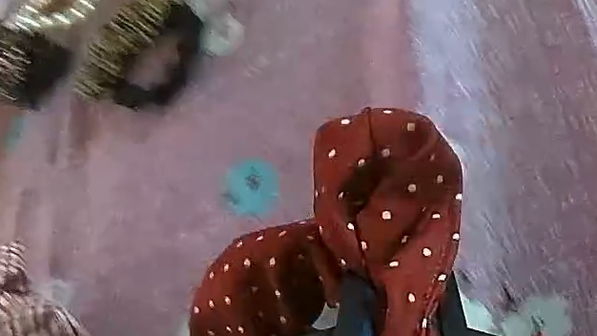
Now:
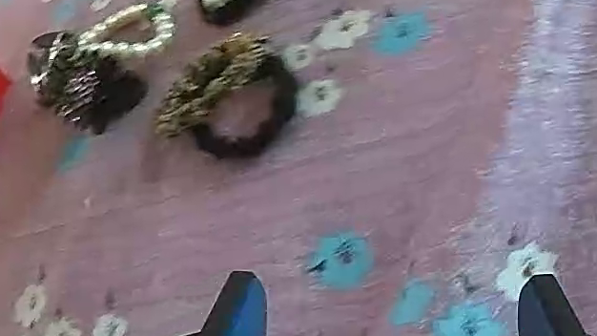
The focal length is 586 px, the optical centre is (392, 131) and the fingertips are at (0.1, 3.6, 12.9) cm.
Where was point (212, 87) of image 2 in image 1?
[122, 42]
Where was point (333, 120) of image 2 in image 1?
[237, 54]
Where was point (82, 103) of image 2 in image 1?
[15, 82]
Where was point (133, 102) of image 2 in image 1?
[60, 72]
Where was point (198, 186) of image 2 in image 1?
[121, 140]
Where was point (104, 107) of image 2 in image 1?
[34, 81]
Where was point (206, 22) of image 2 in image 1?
out of view
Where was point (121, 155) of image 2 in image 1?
[54, 124]
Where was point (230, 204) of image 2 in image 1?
[149, 152]
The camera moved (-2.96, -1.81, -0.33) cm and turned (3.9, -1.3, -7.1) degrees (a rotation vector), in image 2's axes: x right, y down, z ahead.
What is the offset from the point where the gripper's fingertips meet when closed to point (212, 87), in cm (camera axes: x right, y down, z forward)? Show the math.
Same point in image 1: (122, 42)
Lens distortion: too large to triangulate
Depth ≈ 24.3 cm
Right of the camera ≈ -7.7 cm
Down from the camera ≈ -1.9 cm
Offset = (right, down, depth) - fingertips = (-7.7, -1.9, 24.3) - (0.1, 3.6, 12.9) = (-7.8, -5.5, 11.4) cm
Between the fingers? no
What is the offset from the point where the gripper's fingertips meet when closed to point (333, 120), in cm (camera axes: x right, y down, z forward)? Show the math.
Same point in image 1: (237, 54)
Lens distortion: small
With the camera's turn undone = (237, 54) rotated by (-3.9, 1.3, 7.1) degrees = (260, 77)
Shift in x = 260 - 333 = -73 px
Pixels from centre = 260 - 392 = -132 px
Depth = (focal length * move right - pixels from centre * move ahead) / shift = (586 * (-2.96) - (-132) * (-0.33)) / (-73) = (-1734.56 - 43.56) / (-73) = -1778.12 / (-73) = 24.4 cm
Right of the camera = (x - centre x) * depth / focal length = (333 - 392) * 24.4 / 586 = -2.5 cm
Down from the camera = (y - centre y) * depth / focal length = (120 - 131) * 24.4 / 586 = -0.5 cm
Offset = (right, down, depth) - fingertips = (-2.5, -0.5, 24.4) - (0.1, 3.6, 12.9) = (-2.6, -4.1, 11.5) cm
Between the fingers? no
